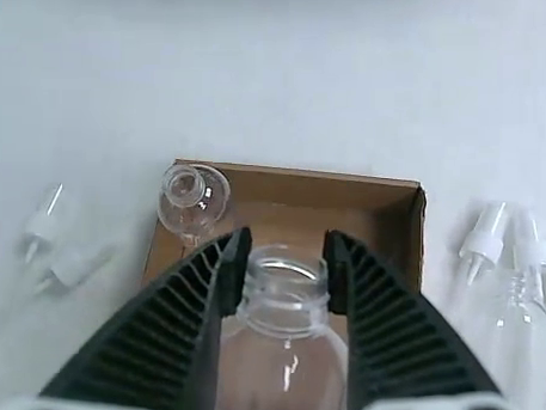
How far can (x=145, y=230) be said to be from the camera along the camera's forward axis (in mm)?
405

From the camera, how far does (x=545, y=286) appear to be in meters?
0.339

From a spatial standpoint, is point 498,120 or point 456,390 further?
point 498,120

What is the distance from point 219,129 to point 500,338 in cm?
24.7

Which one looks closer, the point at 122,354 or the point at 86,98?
the point at 122,354

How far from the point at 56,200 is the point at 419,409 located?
38.6cm

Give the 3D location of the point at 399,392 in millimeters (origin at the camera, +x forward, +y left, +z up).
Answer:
(85, -20, -29)

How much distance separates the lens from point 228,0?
1.535 feet

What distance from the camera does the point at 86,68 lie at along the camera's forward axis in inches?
17.92

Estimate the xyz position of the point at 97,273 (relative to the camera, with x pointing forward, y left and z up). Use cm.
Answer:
(39.4, 12.5, -4.8)

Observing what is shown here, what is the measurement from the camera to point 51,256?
0.400 m

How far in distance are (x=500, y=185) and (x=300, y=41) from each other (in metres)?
0.197

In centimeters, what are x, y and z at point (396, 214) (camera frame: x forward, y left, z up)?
(37.5, -8.6, -0.7)

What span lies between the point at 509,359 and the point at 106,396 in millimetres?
305

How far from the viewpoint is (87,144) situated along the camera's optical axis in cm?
42.9

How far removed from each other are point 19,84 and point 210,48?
16.2 cm

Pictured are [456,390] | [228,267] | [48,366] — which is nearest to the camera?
[456,390]

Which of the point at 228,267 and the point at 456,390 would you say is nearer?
the point at 456,390

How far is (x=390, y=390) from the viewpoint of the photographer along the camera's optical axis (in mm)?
86

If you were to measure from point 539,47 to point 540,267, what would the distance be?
0.183 m

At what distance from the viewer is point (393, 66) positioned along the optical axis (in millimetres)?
424

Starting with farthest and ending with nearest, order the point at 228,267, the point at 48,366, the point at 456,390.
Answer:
the point at 48,366
the point at 228,267
the point at 456,390

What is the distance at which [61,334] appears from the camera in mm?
376
